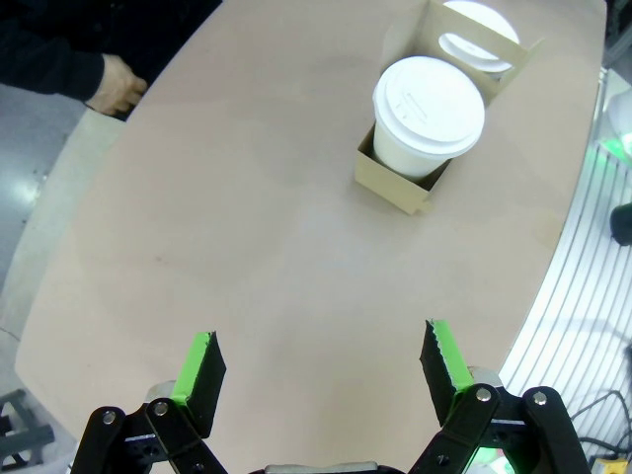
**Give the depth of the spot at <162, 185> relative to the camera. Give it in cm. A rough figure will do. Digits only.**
44

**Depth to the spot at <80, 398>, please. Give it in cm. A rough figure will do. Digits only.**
41

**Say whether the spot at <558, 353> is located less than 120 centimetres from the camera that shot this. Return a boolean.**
true

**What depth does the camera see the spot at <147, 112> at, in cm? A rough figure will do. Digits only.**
46

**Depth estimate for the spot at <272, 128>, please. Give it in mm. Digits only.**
445

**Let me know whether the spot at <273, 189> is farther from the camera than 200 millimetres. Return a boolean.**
true

